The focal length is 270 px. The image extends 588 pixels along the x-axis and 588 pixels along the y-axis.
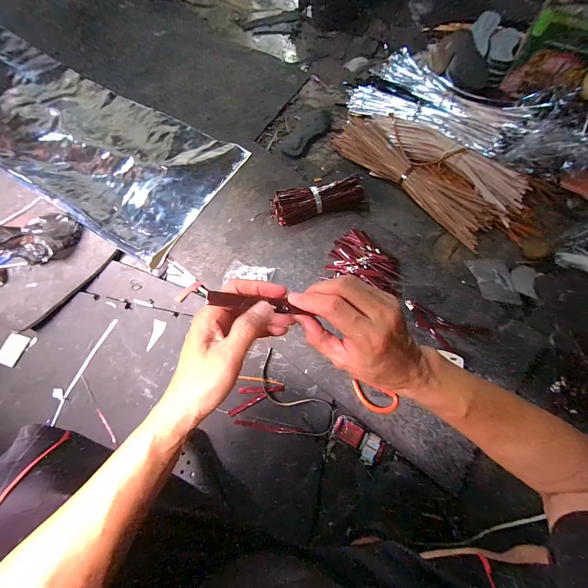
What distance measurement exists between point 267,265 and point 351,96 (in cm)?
71.6

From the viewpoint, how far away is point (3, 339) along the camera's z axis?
660mm

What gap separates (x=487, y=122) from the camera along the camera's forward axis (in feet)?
2.74

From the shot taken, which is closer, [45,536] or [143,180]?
[45,536]

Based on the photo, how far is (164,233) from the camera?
766 mm

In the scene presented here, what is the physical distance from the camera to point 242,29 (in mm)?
1173

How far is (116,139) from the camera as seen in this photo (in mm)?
958

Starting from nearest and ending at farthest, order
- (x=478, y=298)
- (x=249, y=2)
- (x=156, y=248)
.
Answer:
(x=478, y=298), (x=156, y=248), (x=249, y=2)

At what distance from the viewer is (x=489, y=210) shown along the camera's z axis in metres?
0.77

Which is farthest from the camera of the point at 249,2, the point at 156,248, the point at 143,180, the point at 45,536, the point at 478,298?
the point at 249,2

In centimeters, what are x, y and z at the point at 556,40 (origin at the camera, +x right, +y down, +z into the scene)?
(77.7, -75.0, 81.2)

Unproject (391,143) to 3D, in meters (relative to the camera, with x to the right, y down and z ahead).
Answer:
(0.295, -0.454, 0.827)

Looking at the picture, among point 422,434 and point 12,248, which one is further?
point 12,248

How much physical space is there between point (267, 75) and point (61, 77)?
2.632 feet

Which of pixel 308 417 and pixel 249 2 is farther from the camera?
pixel 249 2

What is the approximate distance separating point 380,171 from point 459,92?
0.41 meters

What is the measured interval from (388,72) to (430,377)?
3.874 ft

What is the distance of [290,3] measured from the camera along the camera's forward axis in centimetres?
120.9

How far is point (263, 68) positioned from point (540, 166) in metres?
1.00

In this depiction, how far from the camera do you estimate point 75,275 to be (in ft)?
2.46

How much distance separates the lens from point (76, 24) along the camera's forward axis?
113.6 cm

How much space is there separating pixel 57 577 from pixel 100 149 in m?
1.13

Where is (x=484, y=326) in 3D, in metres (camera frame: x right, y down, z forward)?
(0.450, 0.076, 0.648)
